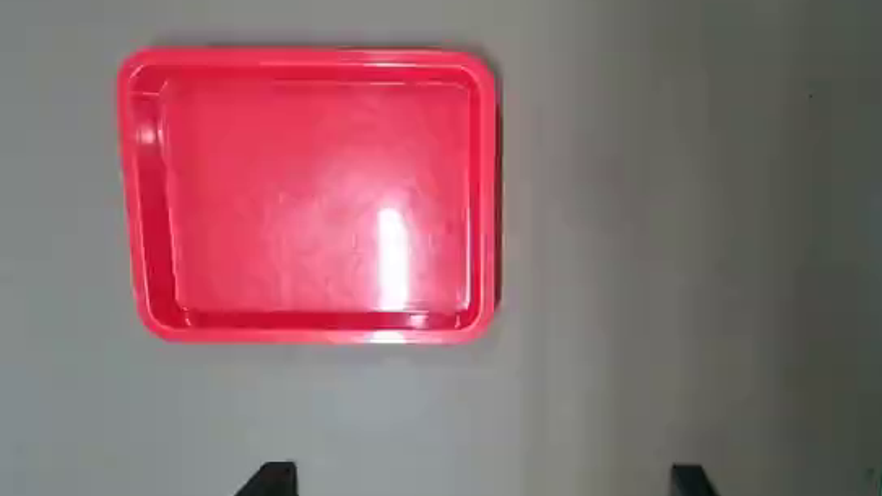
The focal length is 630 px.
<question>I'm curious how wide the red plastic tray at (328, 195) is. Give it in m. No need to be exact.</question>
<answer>0.34 m</answer>
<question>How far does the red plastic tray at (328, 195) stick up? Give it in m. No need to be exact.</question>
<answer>0.03 m</answer>
